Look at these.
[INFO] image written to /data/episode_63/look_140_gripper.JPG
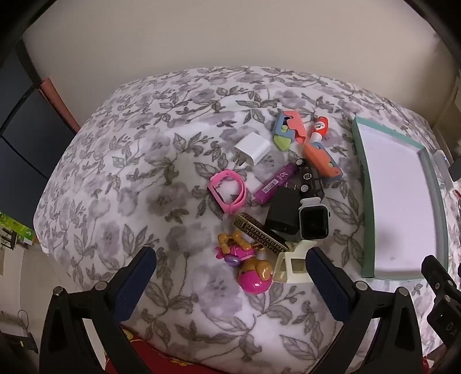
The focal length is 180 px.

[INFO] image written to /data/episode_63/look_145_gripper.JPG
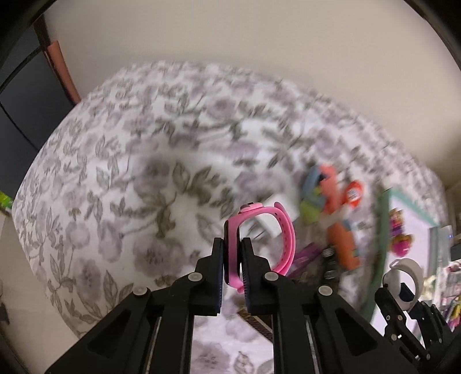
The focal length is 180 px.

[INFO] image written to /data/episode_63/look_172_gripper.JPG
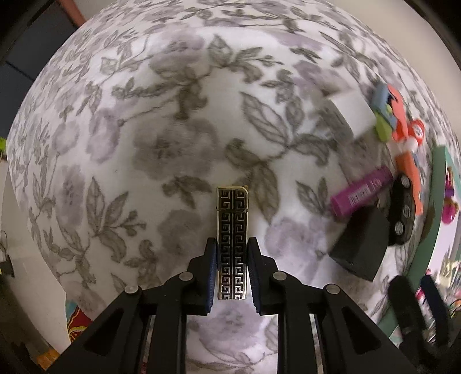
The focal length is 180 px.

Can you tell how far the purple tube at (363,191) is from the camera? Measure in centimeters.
12.1cm.

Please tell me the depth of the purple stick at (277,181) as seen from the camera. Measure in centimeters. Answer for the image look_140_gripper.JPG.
24.1cm.

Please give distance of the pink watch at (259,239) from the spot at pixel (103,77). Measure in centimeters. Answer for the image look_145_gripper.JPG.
99.6cm.

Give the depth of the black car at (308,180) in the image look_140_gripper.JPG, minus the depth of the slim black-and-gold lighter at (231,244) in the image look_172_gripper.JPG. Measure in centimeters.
10.1cm.

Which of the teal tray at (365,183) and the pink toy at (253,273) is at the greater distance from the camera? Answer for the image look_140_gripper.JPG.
The teal tray.

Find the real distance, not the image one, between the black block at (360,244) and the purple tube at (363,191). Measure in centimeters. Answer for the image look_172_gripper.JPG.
5.0cm.

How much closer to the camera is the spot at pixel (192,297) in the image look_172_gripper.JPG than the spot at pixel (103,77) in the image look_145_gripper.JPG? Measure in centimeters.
49.0cm.

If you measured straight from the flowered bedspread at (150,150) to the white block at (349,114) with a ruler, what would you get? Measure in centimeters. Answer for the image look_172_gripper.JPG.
17.2cm.

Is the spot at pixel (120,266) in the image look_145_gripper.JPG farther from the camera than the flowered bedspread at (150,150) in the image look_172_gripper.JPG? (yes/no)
Yes.

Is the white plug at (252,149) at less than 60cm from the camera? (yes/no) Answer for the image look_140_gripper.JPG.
Yes.

